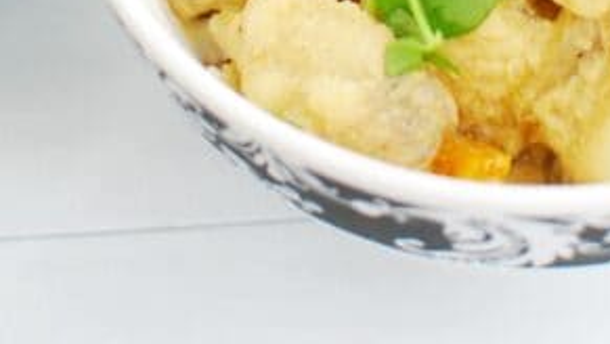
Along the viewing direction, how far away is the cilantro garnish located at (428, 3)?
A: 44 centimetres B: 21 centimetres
A
